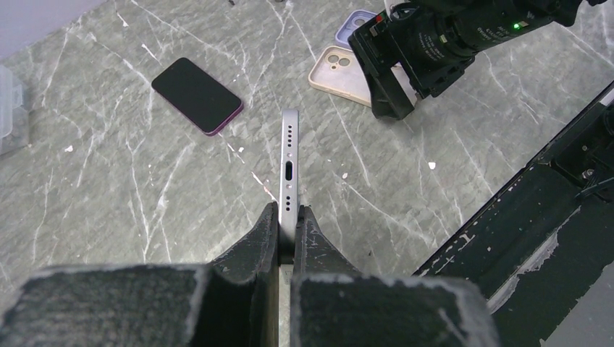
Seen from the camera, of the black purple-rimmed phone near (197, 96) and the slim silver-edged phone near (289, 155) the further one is the black purple-rimmed phone.
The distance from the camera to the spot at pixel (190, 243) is 371 mm.
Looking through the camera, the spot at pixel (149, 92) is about 476 mm away.
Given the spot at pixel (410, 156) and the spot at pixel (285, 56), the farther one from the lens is the spot at pixel (285, 56).
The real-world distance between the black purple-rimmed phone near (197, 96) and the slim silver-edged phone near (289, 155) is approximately 370 mm.
